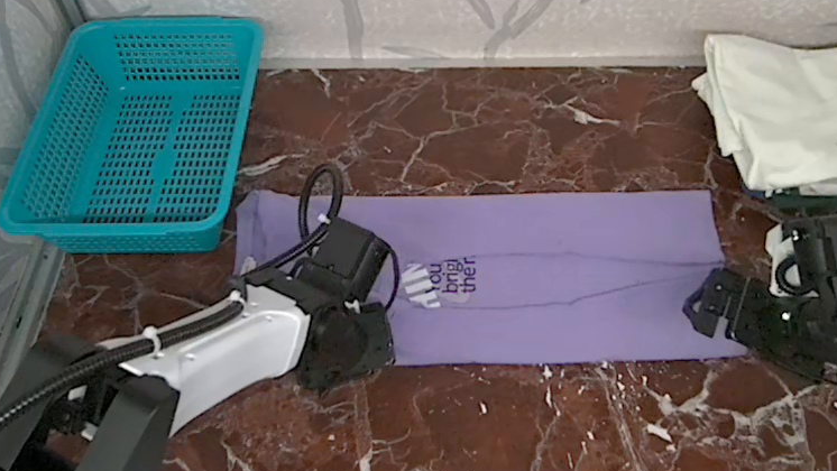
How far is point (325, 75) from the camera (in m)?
1.240
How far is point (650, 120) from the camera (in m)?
1.184
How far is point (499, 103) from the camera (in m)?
1.202
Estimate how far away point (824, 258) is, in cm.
70.2
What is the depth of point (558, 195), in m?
1.086
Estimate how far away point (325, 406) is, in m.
0.906
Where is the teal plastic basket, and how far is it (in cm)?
(139, 144), 114.3 cm
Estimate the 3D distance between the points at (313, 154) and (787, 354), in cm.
65.7
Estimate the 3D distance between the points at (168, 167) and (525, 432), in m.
0.592
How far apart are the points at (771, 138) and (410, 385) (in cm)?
53.2
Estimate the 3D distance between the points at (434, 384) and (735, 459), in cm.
32.9
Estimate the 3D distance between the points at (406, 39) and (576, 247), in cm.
42.6
